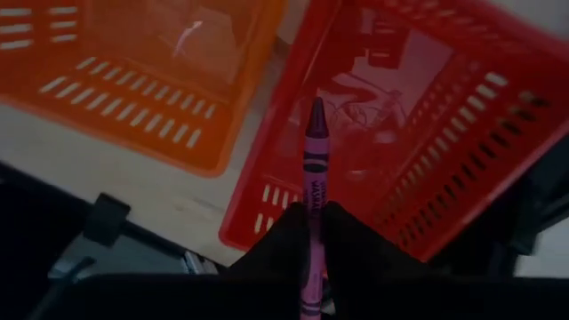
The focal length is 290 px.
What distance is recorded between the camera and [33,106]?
12.5 cm

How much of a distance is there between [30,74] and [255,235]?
136 millimetres

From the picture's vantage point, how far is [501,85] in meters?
0.144

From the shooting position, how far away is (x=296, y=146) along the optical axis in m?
0.190

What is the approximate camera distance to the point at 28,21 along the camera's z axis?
12.9 centimetres

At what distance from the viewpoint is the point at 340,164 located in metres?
0.196

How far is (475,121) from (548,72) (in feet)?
0.125

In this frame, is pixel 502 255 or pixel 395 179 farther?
pixel 395 179

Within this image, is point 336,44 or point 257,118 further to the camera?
point 257,118

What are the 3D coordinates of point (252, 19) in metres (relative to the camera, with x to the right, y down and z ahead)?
(-0.018, -0.074, 0.151)

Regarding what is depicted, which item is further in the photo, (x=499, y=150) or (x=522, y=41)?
(x=499, y=150)

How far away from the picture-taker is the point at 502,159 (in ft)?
0.436

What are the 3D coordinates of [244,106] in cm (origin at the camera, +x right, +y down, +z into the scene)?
(-1.8, -2.4, 12.7)

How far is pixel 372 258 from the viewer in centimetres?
6.5

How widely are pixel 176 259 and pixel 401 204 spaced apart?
19.7 cm

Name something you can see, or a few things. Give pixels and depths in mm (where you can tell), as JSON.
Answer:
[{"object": "red basket", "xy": [427, 106], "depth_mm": 169}, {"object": "wrapped shaft", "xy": [310, 213], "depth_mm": 97}, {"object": "purple crayon", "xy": [313, 152]}]

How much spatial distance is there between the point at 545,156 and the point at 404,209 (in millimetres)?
77

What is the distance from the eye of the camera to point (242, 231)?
0.165 metres
